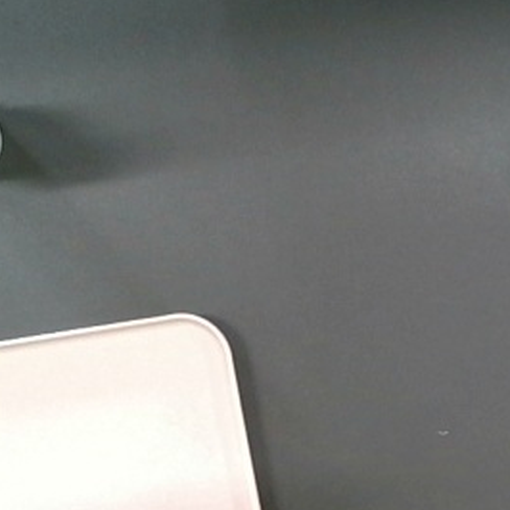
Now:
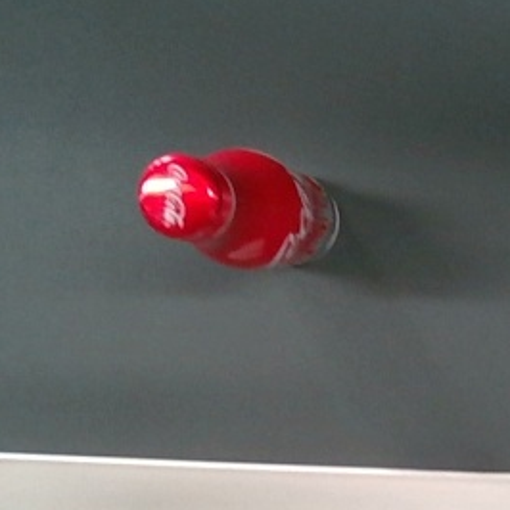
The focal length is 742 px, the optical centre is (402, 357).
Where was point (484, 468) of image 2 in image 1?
[161, 316]
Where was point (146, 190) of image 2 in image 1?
out of view
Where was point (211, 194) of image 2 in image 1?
out of view
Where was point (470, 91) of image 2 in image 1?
[81, 7]
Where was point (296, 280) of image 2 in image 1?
out of view
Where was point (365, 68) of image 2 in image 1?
out of view
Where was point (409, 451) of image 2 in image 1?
[98, 313]
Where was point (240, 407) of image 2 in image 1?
out of view
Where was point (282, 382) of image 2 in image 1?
out of view
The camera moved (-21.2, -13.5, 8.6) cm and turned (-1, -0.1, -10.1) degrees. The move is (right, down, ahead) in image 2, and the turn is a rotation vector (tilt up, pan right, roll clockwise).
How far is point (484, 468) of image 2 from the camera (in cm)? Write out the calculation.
Match in image 1: (161, 316)
Lens distortion: small
Without the rotation = (161, 316) rotated by (1, 0.1, 10.1) degrees = (174, 262)
Shift in x = 174 − 484 = -310 px
Pixels from centre = 174 − 402 = -228 px
Depth = (focal length × move right − pixels from centre × move ahead) ÷ shift = (742 × (-21.2) − (-228) × 8.6) ÷ (-310) = (-15730.4 − (-1960.8)) ÷ (-310) = -13769.6 ÷ (-310) = 44.4 cm
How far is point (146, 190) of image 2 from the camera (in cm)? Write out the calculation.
Match in image 1: out of view, so can't triangulate
Depth by eye ≈ 25.0 cm
